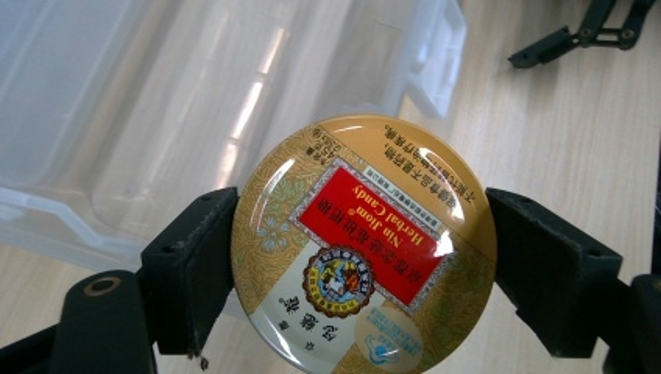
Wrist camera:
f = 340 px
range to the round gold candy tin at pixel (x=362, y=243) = 83 millimetres.
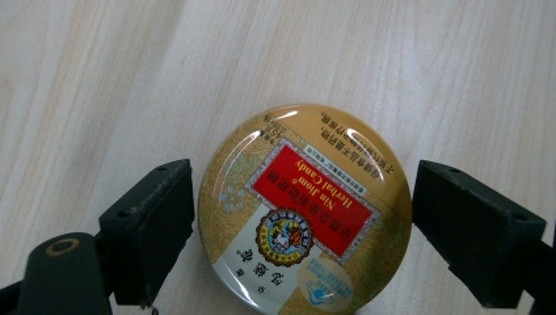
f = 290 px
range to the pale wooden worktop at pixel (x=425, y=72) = 126 millimetres.
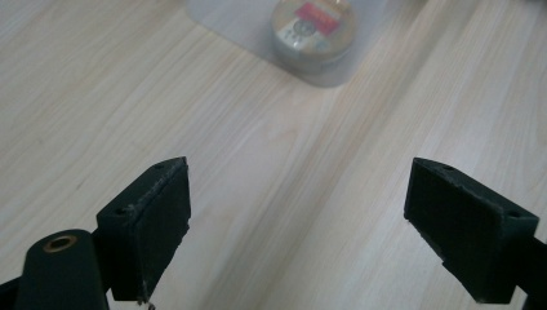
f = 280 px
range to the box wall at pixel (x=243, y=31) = 257 millimetres.
